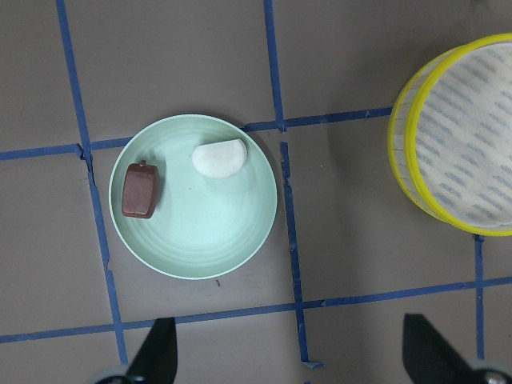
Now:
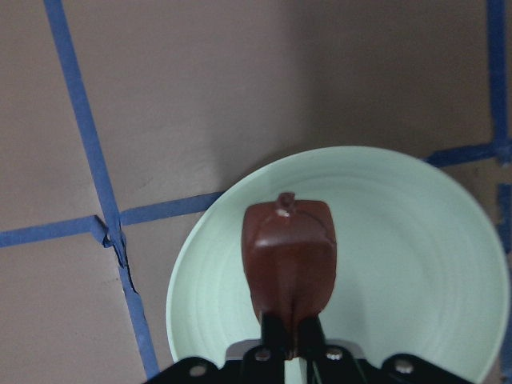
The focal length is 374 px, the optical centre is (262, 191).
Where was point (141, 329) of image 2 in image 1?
[97, 207]
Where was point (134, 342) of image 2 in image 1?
[93, 215]
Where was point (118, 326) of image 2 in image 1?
[84, 205]
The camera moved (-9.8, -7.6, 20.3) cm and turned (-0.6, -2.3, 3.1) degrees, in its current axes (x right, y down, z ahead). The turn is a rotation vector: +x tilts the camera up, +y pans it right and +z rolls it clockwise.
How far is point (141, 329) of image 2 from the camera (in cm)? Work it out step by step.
Same point in image 1: (97, 207)
Lens distortion: small
With the camera's turn undone = (97, 207) rotated by (0.6, 2.3, -3.1) degrees = (116, 211)
Disparity in y = 211 − 329 = -118 px
Pixels from centre = 211 − 191 = 20 px
Depth = (focal length × move down − pixels from centre × move ahead) / disparity = (374 × (-7.6) − 20 × 20.3) / (-118) = (-2842.4 − 406) / (-118) = -3248.4 / (-118) = 27.5 cm
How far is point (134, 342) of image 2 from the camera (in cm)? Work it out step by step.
Same point in image 1: (93, 215)
Lens distortion: small
With the camera's turn undone = (93, 215) rotated by (0.6, 2.3, -3.1) degrees = (112, 219)
Disparity in y = 219 − 342 = -123 px
Pixels from centre = 219 − 191 = 28 px
Depth = (focal length × move down − pixels from centre × move ahead) / disparity = (374 × (-7.6) − 28 × 20.3) / (-123) = (-2842.4 − 568.4) / (-123) = -3410.8 / (-123) = 27.7 cm
